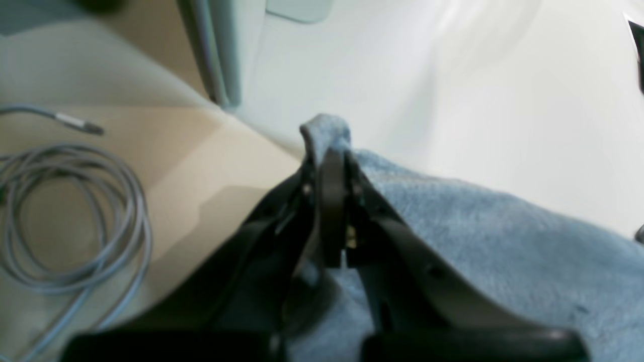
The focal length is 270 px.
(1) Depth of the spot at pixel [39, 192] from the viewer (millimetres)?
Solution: The camera is 187 mm from the spot at pixel [39, 192].
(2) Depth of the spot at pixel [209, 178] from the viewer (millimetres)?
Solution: The camera is 208 mm from the spot at pixel [209, 178].
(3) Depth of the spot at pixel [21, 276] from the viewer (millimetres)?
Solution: The camera is 172 mm from the spot at pixel [21, 276].
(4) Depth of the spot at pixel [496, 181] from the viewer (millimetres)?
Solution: The camera is 243 mm from the spot at pixel [496, 181].
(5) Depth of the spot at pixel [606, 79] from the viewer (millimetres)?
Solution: The camera is 284 mm from the spot at pixel [606, 79].
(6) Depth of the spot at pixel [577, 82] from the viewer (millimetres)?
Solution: The camera is 278 mm from the spot at pixel [577, 82].
